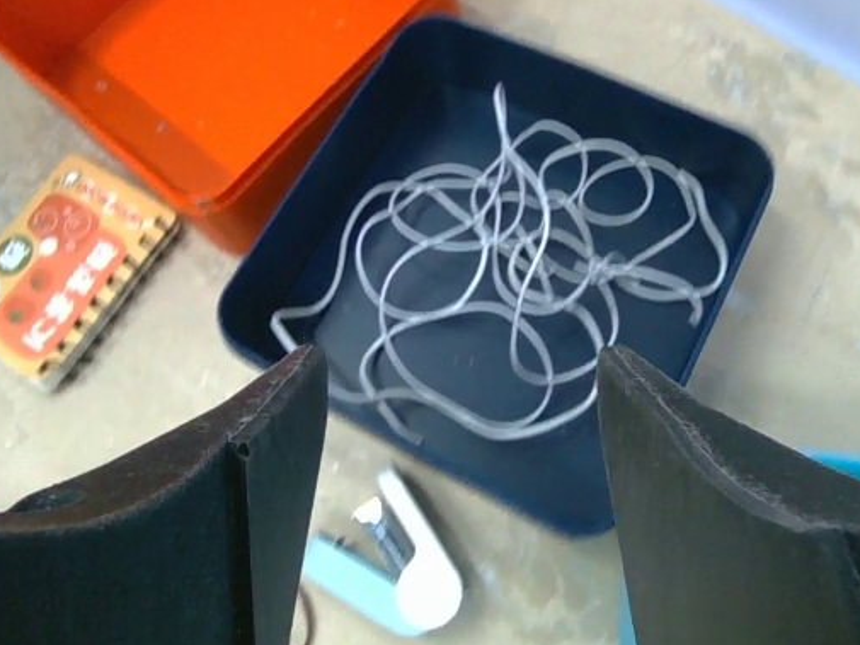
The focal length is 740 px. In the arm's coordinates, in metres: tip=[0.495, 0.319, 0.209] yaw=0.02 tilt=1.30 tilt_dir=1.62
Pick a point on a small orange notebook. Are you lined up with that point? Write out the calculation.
Small orange notebook: pixel (36, 300)
Spot straight below the gripper: (498, 487)
Offset right in the image ≈ -0.227 m
Offset up in the image ≈ 0.089 m
Image right, in the arm's axes = (cos(yaw), sin(yaw)) = (cos(0.02), sin(0.02)) = (1.000, 0.020)
Image up, in the arm's axes = (-sin(yaw), cos(yaw)) = (-0.020, 1.000)
Move = offset right × image right + offset up × image up = -0.227 × (1.000, 0.020) + 0.089 × (-0.020, 1.000) = (-0.229, 0.084) m
Goal = tip + move = (0.495, 0.319) + (-0.229, 0.084) = (0.266, 0.403) m
Distance to move = √((-0.229)² + 0.084²) = 0.244 m
Lined up (within 0.02 m)? 0.244 ≥ 0.02, so no
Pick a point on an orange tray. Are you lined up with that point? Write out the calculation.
Orange tray: pixel (201, 19)
Spot straight below the gripper: (498, 487)
Offset right in the image ≈ -0.169 m
Offset up in the image ≈ 0.264 m
Image right, in the arm's axes = (cos(yaw), sin(yaw)) = (cos(0.02), sin(0.02)) = (1.000, 0.020)
Image up, in the arm's axes = (-sin(yaw), cos(yaw)) = (-0.020, 1.000)
Move = offset right × image right + offset up × image up = -0.169 × (1.000, 0.020) + 0.264 × (-0.020, 1.000) = (-0.174, 0.261) m
Goal = tip + move = (0.495, 0.319) + (-0.174, 0.261) = (0.321, 0.580) m
Distance to move = √((-0.174)² + 0.261²) = 0.314 m
Lined up (within 0.02 m)? 0.314 ≥ 0.02, so no
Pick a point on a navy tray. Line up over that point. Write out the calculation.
Navy tray: pixel (416, 121)
Spot straight below the gripper: (498, 487)
Offset right in the image ≈ -0.040 m
Offset up in the image ≈ 0.184 m
Image right, in the arm's axes = (cos(yaw), sin(yaw)) = (cos(0.02), sin(0.02)) = (1.000, 0.020)
Image up, in the arm's axes = (-sin(yaw), cos(yaw)) = (-0.020, 1.000)
Move = offset right × image right + offset up × image up = -0.040 × (1.000, 0.020) + 0.184 × (-0.020, 1.000) = (-0.044, 0.183) m
Goal = tip + move = (0.495, 0.319) + (-0.044, 0.183) = (0.451, 0.502) m
Distance to move = √((-0.044)² + 0.183²) = 0.188 m
Lined up before moving (within 0.02 m)? 0.188 ≥ 0.02, so no
